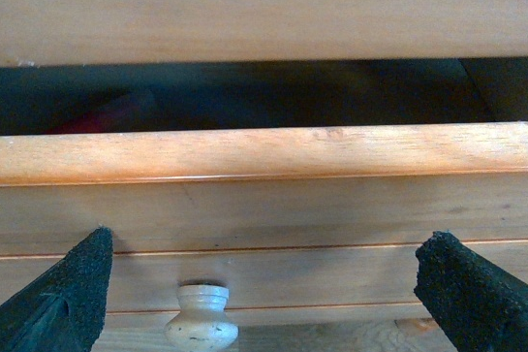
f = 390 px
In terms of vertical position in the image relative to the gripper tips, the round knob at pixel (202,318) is further down.
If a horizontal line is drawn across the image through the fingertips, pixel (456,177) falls above it.
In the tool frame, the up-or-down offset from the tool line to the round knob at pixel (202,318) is 4 centimeters down.
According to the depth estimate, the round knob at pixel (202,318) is 12 centimeters from the camera.
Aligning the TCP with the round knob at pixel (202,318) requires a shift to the left.
